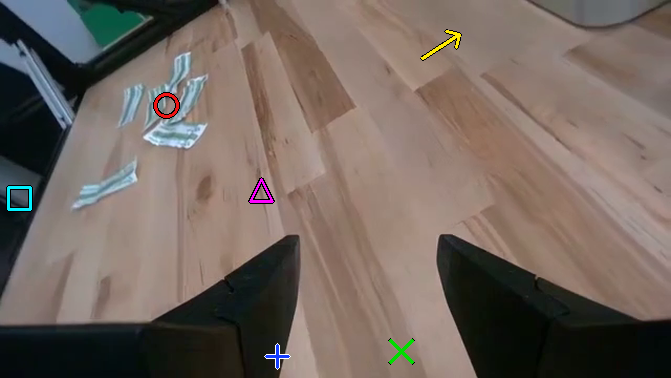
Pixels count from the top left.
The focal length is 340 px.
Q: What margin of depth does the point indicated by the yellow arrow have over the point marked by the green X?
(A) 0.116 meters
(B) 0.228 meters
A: A
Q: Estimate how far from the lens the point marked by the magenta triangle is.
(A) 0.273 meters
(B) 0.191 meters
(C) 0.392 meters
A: A
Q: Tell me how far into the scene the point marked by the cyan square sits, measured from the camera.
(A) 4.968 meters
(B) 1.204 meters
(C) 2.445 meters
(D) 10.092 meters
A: C
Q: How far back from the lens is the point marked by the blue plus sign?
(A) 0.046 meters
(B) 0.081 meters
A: B
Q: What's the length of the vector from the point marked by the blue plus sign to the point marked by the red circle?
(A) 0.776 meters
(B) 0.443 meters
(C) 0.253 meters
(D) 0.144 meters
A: B
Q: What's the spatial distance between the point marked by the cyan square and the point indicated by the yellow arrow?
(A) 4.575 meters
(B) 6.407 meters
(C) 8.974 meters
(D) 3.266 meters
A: D
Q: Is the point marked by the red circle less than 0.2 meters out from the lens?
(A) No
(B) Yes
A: A
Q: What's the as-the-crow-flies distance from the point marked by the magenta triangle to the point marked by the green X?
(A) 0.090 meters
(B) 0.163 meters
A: B
